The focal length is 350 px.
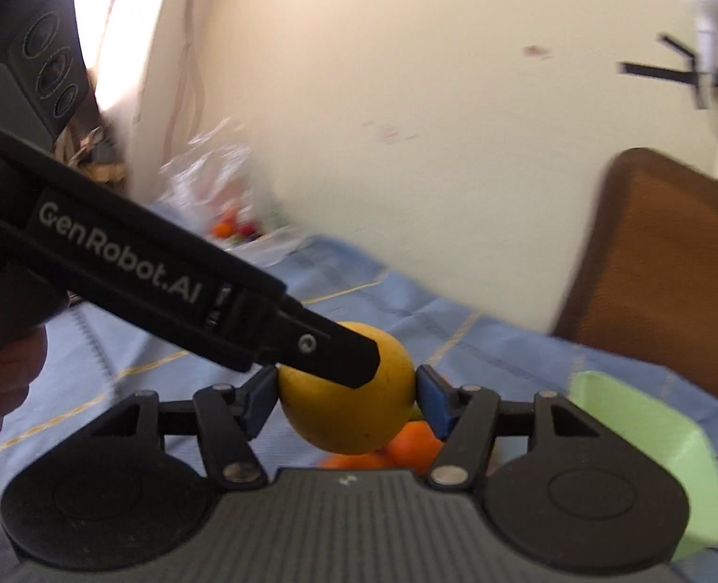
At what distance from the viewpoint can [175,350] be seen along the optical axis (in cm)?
25.8

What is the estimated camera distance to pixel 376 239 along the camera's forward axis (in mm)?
555

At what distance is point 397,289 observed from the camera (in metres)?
0.489

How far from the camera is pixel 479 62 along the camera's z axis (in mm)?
394

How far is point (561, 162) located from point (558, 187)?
0.110ft

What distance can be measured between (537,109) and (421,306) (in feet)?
1.020

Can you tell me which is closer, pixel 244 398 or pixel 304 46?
pixel 244 398

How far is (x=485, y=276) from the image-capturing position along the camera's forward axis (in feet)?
1.557

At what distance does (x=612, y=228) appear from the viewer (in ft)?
1.124

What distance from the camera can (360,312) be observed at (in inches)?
15.83

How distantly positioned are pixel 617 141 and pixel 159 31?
92.7 centimetres

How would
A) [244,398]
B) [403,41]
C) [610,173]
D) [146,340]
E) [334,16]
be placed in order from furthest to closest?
1. [334,16]
2. [403,41]
3. [610,173]
4. [146,340]
5. [244,398]

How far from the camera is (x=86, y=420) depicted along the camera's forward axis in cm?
16.5

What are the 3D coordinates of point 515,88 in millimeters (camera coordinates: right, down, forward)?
(212, -269, 380)

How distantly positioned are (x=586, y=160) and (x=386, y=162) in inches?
11.64

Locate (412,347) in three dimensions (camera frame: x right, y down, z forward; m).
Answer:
(0.054, 0.057, 0.352)

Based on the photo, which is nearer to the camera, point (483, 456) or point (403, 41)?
point (483, 456)

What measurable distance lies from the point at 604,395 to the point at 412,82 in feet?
1.563

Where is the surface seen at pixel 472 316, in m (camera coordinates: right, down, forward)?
(0.154, 0.033, 0.458)

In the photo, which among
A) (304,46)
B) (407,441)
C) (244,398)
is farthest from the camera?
(304,46)

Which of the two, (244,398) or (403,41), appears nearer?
(244,398)

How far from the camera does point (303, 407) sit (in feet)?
0.384

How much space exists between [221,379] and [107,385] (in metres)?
0.089
